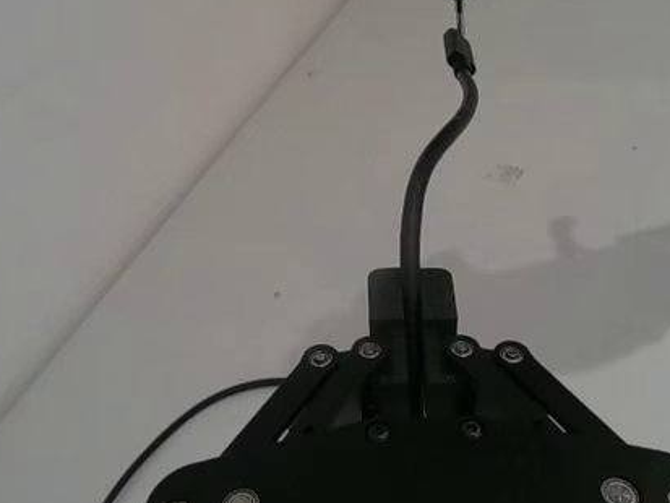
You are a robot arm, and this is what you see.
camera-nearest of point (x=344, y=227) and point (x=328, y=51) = point (x=344, y=227)
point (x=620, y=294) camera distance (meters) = 0.35
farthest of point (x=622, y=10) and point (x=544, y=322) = point (x=622, y=10)
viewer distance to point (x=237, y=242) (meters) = 0.49
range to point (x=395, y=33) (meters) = 0.62
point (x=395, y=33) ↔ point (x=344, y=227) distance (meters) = 0.26
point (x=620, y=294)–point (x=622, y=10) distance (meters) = 0.29
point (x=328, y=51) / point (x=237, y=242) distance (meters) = 0.26
